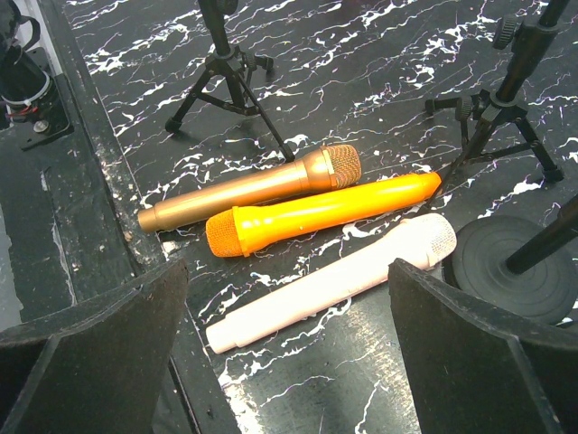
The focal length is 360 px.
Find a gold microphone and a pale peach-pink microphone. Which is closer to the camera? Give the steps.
Gold microphone: at (331, 167), depth: about 34.7 cm
Pale peach-pink microphone: at (422, 240), depth: about 30.4 cm
Depths: 30.4 < 34.7
Closer: pale peach-pink microphone
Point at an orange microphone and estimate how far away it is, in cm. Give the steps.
Pixel: (239, 231)
Endpoints: (208, 237), (428, 197)
Span in pixels = sqrt((428 - 208)^2 + (237 - 197)^2) = 224 px
Physical span: about 21.8 cm
Distance = focal length * physical span / span in pixels = 360 * 21.8 / 224 = 35.0 cm
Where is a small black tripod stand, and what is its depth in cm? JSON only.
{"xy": [229, 62], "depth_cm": 35.6}
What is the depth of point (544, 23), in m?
0.234
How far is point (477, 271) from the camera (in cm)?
31.4
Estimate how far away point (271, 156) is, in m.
0.412
